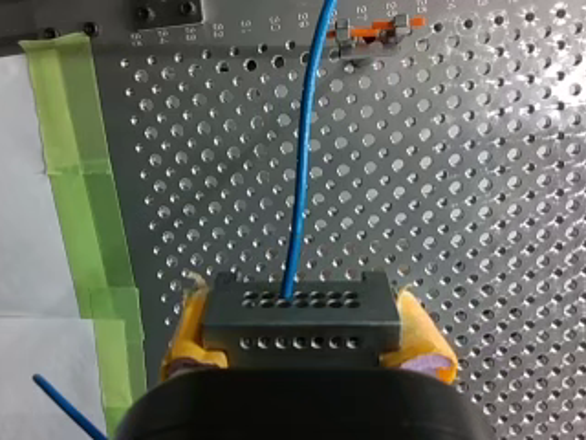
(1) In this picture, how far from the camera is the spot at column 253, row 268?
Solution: 43 cm
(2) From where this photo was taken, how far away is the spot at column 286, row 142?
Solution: 41 cm
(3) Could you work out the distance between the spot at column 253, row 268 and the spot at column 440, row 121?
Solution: 18 cm
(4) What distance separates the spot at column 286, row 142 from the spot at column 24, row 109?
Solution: 20 cm
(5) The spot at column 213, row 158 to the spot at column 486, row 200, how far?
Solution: 20 cm
